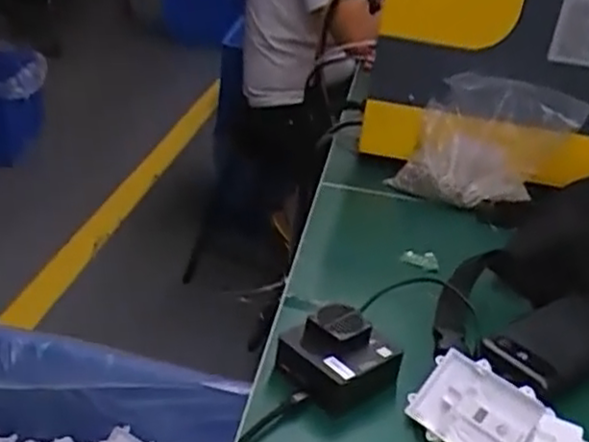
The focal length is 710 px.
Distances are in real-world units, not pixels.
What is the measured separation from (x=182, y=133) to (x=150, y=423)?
1.48 metres

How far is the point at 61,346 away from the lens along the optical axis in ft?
2.61

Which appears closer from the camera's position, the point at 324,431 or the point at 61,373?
the point at 324,431

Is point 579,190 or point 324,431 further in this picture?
point 579,190

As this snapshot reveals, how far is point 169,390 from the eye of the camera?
0.78m

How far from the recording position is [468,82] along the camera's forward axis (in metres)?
0.85

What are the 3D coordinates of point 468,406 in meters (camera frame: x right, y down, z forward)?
(0.125, 0.134, 0.513)

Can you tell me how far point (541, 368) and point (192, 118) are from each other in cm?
175.6

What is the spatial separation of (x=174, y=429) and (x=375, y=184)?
38.5cm

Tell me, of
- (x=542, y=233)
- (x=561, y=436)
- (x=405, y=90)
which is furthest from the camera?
(x=405, y=90)

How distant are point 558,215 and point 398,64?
0.25 meters

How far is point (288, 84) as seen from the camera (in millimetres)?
1494

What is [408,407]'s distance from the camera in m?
0.53

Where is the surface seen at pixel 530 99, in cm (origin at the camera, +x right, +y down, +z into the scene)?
(26.1, -13.4, 80.3)

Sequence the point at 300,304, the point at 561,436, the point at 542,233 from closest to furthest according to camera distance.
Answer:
1. the point at 561,436
2. the point at 300,304
3. the point at 542,233

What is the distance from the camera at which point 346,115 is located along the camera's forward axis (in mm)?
1012

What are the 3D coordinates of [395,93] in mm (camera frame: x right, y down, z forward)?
(124, -156, 886)

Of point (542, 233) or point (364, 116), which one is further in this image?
point (364, 116)

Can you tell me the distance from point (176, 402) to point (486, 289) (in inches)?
14.24

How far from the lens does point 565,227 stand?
29.75 inches

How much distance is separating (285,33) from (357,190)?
0.63 metres

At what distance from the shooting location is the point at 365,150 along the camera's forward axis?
0.92m

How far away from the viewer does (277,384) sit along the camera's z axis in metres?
0.55
